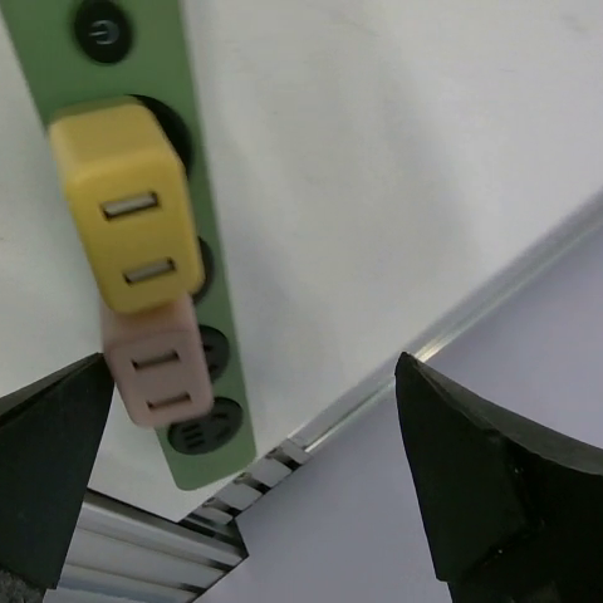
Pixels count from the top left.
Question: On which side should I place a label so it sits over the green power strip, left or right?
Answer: left

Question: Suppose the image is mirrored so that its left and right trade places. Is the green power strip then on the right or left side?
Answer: right

